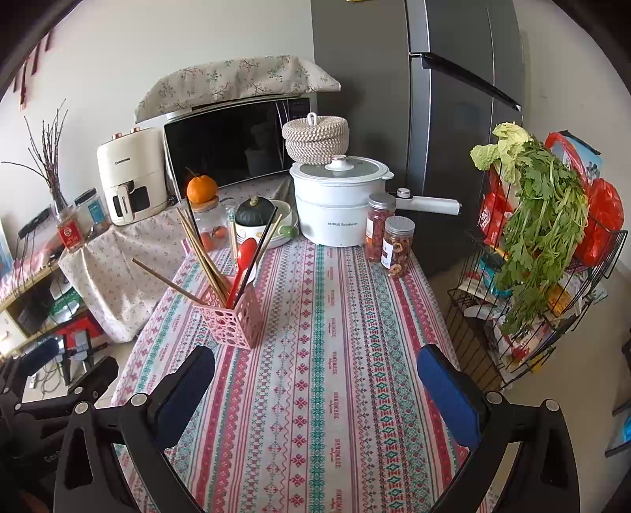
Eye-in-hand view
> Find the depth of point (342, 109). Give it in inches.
29.8 in
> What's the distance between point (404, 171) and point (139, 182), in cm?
81.0 cm
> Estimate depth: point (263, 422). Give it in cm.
28.5 cm
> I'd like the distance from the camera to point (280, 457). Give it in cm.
24.5 cm
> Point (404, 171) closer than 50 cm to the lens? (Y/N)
N
